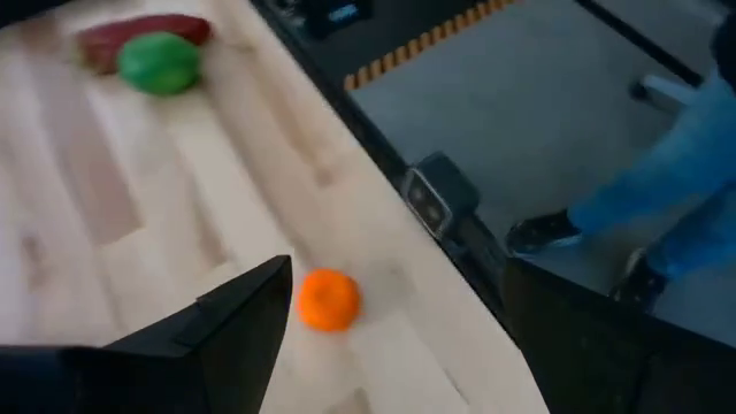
**Question:** Would you need to slide right to line up with the loose orange?
[1] Yes
[2] No
**Answer:** 2

**Question:** wrist view, how much up or down to line the jaws with the loose orange?
[1] up by 8.0 cm
[2] down by 8.0 cm
**Answer:** 2

**Question:** In gripper-forward terms, how far away is the loose orange from the tips?
[1] 10.7 cm
[2] 4.7 cm
[3] 7.1 cm
**Answer:** 1

